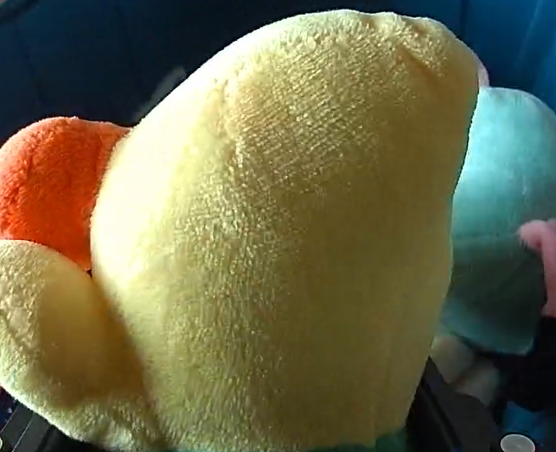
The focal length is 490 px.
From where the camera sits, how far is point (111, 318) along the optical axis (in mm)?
75

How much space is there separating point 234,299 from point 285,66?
37 mm

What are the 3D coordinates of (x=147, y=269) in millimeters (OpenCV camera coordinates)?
(-19, 6, 72)

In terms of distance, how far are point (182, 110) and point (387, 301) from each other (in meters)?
0.045

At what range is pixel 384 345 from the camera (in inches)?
3.03

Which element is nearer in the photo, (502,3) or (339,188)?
(339,188)

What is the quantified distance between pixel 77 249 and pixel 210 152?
31 mm

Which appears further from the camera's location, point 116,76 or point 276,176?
point 116,76

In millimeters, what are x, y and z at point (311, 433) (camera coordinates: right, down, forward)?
(6, 33, 74)

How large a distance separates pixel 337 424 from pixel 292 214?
0.115ft

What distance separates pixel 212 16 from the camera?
0.458m

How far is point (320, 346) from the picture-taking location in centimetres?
7.2

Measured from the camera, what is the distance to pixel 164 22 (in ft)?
1.387

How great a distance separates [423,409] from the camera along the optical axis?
0.090 metres

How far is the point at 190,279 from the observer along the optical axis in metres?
0.070

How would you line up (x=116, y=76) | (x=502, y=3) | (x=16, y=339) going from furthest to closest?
(x=116, y=76) → (x=502, y=3) → (x=16, y=339)

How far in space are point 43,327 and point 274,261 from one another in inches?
1.44

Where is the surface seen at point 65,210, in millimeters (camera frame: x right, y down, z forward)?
(-37, -3, 81)

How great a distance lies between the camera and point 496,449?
74 millimetres

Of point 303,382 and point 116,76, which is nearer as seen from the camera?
point 303,382

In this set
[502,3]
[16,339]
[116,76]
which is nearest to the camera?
[16,339]

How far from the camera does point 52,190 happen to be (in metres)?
0.080
